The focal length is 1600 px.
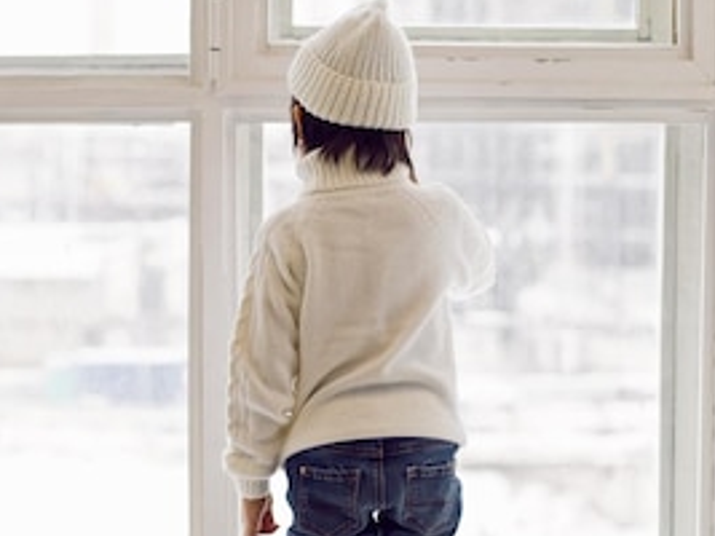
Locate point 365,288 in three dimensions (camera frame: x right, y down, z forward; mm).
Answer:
(9, 24, 1869)

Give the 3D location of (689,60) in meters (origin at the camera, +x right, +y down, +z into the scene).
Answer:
(0.44, -0.27, 2.11)

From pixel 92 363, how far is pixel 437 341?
1.74 feet

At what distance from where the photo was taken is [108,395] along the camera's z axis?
2.18m

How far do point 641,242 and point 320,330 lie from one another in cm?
53

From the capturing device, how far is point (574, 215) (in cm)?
216

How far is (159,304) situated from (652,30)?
0.76 m

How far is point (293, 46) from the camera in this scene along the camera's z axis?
211 cm

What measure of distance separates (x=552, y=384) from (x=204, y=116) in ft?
1.94

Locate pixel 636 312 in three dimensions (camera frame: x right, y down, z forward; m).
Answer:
(0.38, 0.06, 2.17)

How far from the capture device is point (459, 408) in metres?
2.10

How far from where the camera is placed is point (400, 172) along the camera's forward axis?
1912 millimetres

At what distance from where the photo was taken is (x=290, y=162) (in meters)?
2.15

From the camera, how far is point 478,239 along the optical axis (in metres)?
1.95

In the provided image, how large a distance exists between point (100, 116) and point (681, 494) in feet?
3.04

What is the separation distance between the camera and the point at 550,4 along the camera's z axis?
2.17 m

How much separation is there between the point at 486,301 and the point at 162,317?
17.3 inches

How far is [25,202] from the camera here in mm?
2171
